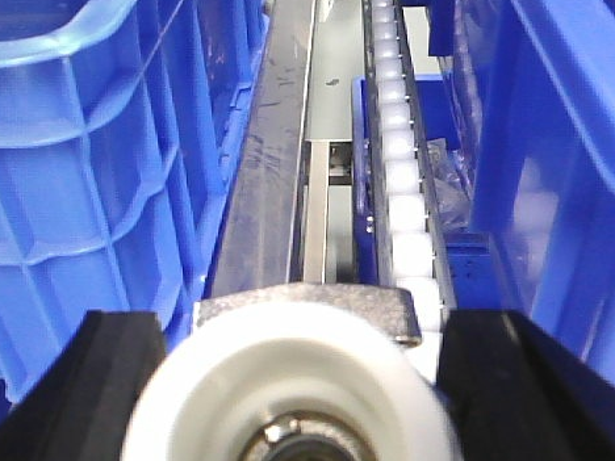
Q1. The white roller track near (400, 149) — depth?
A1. In camera coordinates, the white roller track near (400, 149) has a depth of 42 centimetres.

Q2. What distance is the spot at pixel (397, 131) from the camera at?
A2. The spot at pixel (397, 131) is at a depth of 44 centimetres.

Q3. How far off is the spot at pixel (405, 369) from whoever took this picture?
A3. The spot at pixel (405, 369) has a depth from the camera of 9 centimetres.

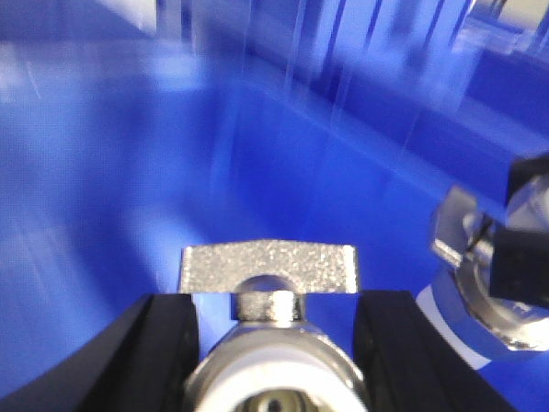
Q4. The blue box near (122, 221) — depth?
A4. In camera coordinates, the blue box near (122, 221) has a depth of 43 centimetres.

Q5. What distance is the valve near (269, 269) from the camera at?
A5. The valve near (269, 269) is at a depth of 10 centimetres.

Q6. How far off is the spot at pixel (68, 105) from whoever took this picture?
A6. The spot at pixel (68, 105) has a depth from the camera of 34 centimetres.

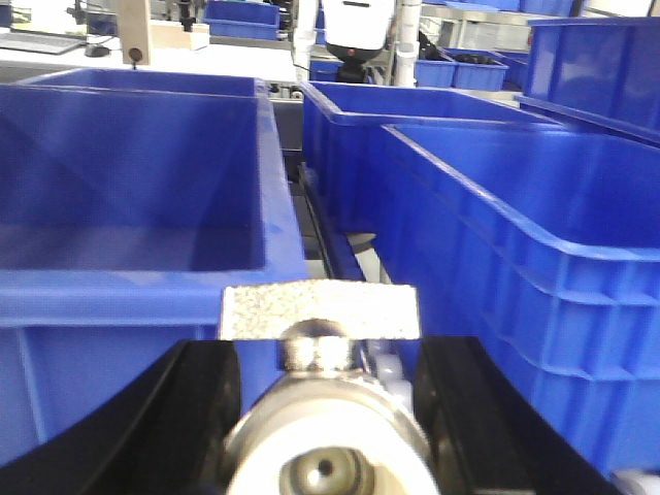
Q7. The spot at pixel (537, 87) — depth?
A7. In camera coordinates, the spot at pixel (537, 87) has a depth of 101 centimetres.

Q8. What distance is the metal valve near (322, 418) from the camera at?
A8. The metal valve near (322, 418) is at a depth of 8 centimetres.

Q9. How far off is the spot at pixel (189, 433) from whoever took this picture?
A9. The spot at pixel (189, 433) has a depth from the camera of 8 centimetres.

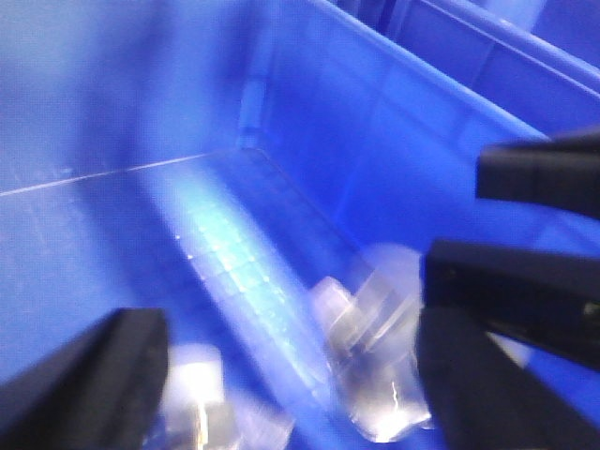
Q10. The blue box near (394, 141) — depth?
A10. In camera coordinates, the blue box near (394, 141) has a depth of 34 centimetres.

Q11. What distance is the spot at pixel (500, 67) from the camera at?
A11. The spot at pixel (500, 67) is at a depth of 43 centimetres.

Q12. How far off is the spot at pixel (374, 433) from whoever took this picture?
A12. The spot at pixel (374, 433) has a depth from the camera of 29 centimetres.

